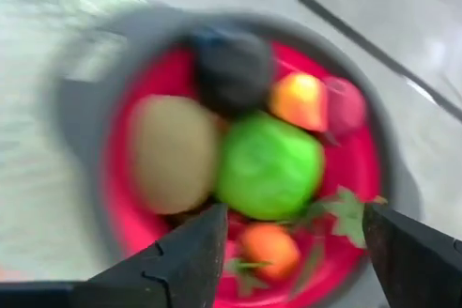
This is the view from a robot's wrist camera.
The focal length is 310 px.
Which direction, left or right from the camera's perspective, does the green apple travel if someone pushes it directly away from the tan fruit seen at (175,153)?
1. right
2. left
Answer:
1. right
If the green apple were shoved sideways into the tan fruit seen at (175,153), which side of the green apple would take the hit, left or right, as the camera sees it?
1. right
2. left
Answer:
2. left
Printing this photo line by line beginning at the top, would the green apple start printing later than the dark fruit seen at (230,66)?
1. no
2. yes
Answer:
2. yes
